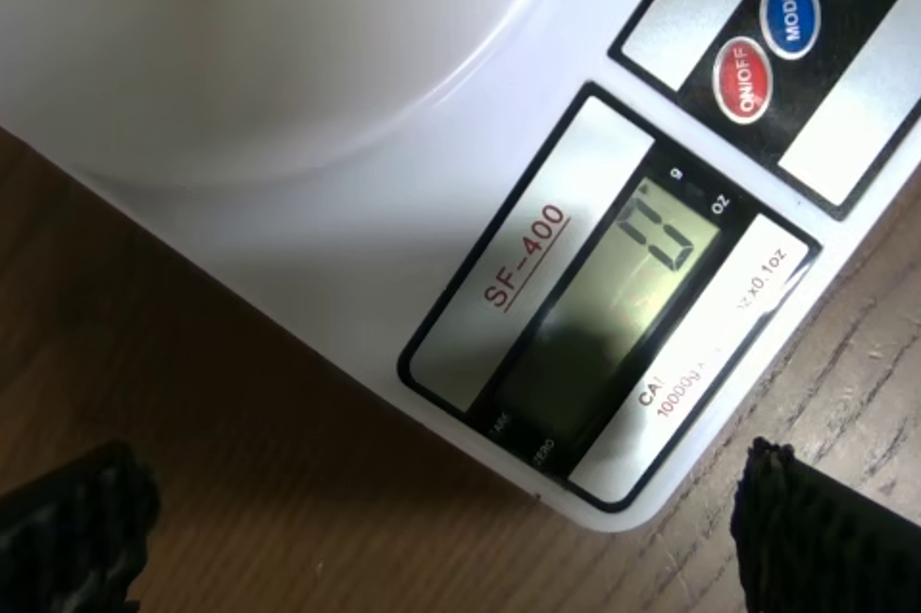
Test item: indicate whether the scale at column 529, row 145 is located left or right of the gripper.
right
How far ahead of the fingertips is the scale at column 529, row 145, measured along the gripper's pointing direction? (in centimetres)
4.5 cm
